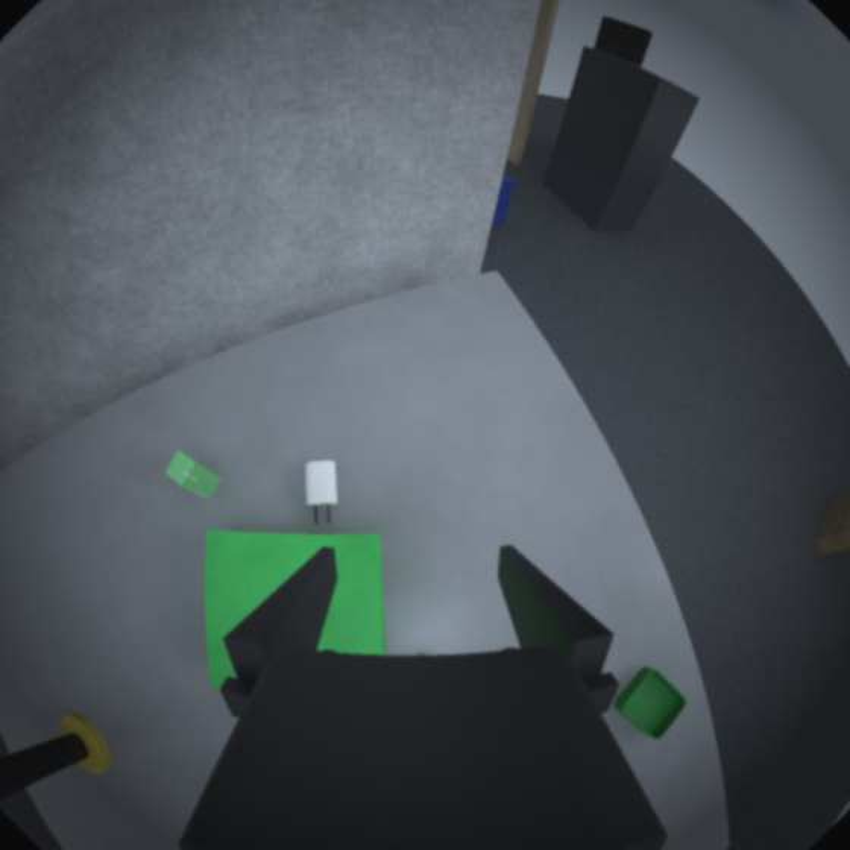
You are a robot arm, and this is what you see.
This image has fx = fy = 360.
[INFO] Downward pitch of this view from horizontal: 67 degrees
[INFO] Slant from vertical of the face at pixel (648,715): 90 degrees
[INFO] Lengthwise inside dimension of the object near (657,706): 8.6 cm
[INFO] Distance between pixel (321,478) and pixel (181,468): 14.0 cm
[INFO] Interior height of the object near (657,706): 1.8 cm
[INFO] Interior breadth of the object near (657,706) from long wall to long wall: 5.7 cm
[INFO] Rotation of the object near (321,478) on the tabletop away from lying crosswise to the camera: 84 degrees
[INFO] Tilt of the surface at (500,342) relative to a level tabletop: 0 degrees
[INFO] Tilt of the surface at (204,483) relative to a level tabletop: 90 degrees
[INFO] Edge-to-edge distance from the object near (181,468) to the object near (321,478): 10.1 cm
